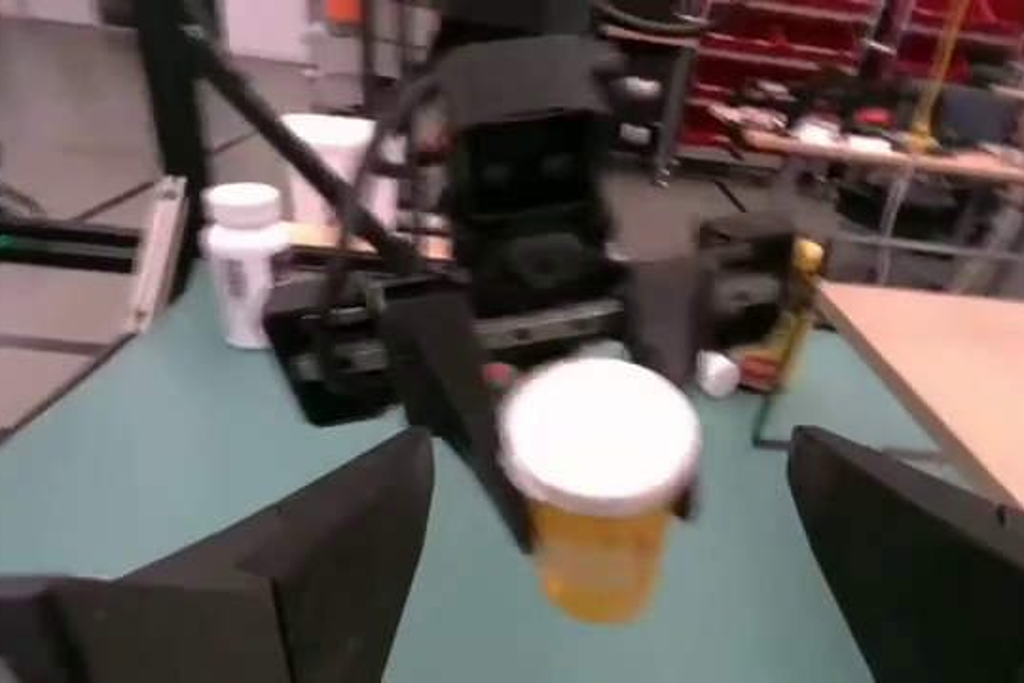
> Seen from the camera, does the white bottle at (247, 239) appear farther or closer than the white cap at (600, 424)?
farther
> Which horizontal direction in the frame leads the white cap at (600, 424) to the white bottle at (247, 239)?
left
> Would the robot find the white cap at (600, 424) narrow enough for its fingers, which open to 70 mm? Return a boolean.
true
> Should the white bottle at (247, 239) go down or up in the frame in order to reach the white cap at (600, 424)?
down
